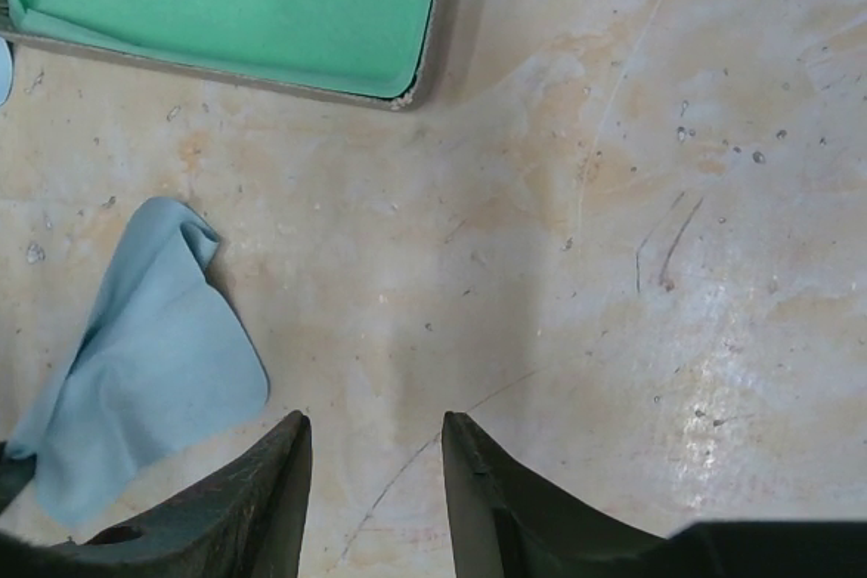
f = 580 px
The left-right offset of the light blue cloth located at x=163, y=374 with respect to the end effector is 8.5 cm to the left.
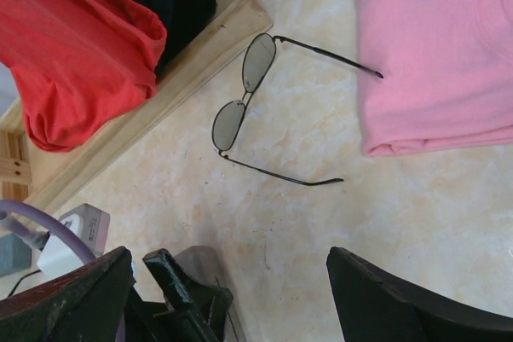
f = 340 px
The left-right offset of the pink cloth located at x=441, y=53 with respect to the end effector is 17.1 cm to the right.
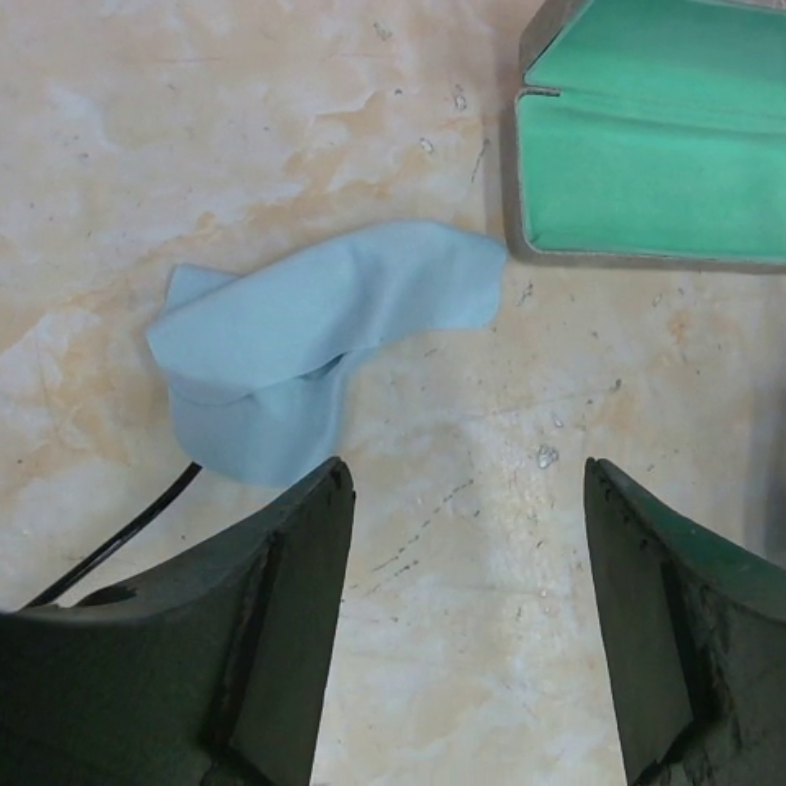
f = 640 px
The left-right offset of the light blue cloth located at x=257, y=351 with respect to the end effector is 7.0 cm to the left.
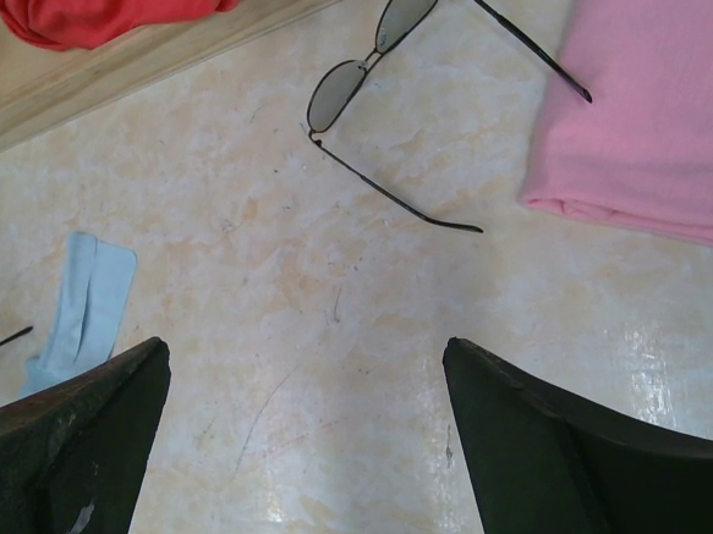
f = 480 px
The left-right offset of the light blue cloth located at x=99, y=270 with respect to the end effector is 21.0 cm to the left.
